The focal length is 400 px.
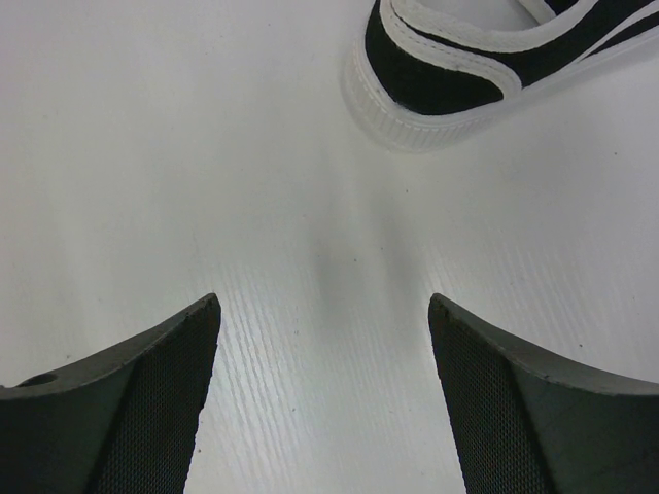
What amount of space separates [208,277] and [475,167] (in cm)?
16.3

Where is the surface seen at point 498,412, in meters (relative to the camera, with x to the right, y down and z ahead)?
(0.037, 0.036, 0.087)

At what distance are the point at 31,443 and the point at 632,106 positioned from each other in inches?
11.08

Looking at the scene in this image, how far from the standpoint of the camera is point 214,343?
0.466ft

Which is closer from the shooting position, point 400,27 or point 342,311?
point 400,27

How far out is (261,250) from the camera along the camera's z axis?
231 mm

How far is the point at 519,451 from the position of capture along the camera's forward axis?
0.08 meters

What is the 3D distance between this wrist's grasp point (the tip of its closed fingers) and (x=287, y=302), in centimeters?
8.3

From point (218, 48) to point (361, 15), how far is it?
0.282 feet

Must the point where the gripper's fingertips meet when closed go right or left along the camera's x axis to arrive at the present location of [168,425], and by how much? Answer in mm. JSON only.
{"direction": "left", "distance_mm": 38}

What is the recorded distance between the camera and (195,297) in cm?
23.3

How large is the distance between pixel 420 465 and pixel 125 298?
0.636 feet

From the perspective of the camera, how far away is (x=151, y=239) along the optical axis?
23.6 centimetres

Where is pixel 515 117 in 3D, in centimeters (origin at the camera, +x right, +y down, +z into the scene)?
(10.4, -7.2, 22.1)

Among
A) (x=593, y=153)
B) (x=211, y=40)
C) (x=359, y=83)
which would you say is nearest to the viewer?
(x=359, y=83)

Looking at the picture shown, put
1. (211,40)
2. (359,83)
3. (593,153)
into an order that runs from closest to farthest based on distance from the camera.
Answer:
(359,83)
(593,153)
(211,40)

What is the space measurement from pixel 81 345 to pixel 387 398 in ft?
0.60

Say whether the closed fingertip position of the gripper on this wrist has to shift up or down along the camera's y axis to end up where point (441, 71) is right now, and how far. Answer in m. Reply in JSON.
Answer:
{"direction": "up", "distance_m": 0.090}

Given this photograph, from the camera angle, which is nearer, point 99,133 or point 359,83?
point 359,83

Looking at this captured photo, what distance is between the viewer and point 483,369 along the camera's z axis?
0.315 feet

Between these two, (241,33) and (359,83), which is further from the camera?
(241,33)

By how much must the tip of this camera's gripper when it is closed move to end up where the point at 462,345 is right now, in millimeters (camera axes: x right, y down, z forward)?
(39, 6, -39)

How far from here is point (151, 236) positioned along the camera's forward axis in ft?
0.78

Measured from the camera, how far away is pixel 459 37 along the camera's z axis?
14.5cm

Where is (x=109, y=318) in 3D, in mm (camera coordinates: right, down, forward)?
(-129, 42, 237)

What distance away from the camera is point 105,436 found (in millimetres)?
72

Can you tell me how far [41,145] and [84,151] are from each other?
1.14 inches
